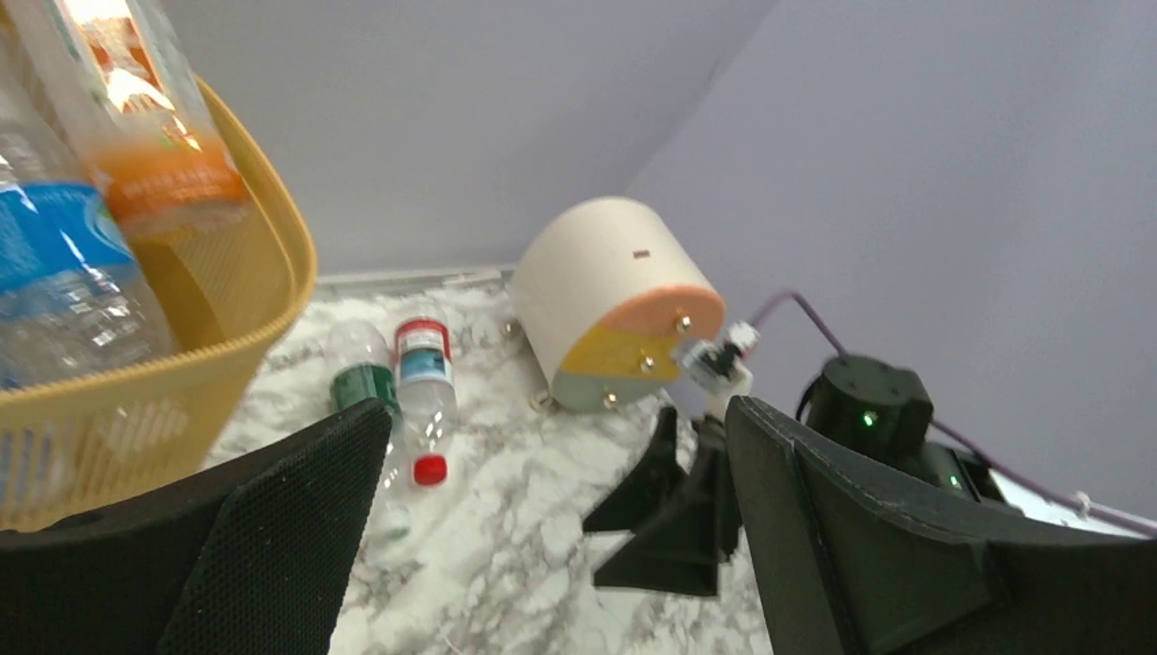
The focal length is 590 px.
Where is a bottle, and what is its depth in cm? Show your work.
Pixel: (103, 47)
Endpoints: (66, 136), (194, 77)
Size in pixels = sqrt((194 - 66)**2 + (136 - 77)**2) = 141 px
True size ~ 6.3 cm
Depth = focal length * true size / size in pixels = 590 * 6.3 / 141 = 26.4 cm
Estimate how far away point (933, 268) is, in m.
0.796
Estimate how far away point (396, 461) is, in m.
0.600
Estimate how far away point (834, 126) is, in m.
0.846
